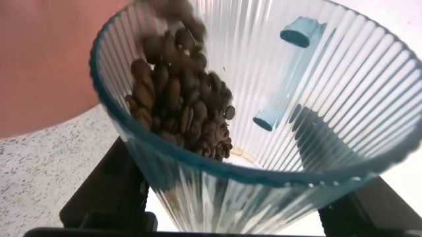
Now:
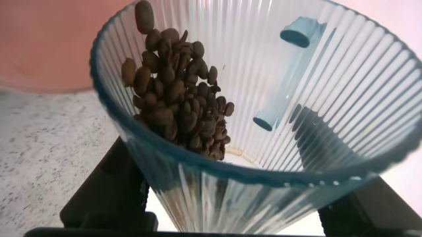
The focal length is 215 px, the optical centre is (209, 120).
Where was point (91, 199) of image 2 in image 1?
on the gripper
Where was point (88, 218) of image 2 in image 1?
on the gripper
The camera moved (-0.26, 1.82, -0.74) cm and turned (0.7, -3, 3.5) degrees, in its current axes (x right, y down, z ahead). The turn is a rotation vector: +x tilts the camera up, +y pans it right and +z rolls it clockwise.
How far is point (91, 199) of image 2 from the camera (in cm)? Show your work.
Same point in image 1: it moves with the camera, so can't triangulate
Depth by eye ≈ 6.7 cm
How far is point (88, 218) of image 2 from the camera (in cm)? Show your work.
Same point in image 1: it moves with the camera, so can't triangulate
Depth by eye ≈ 6.1 cm
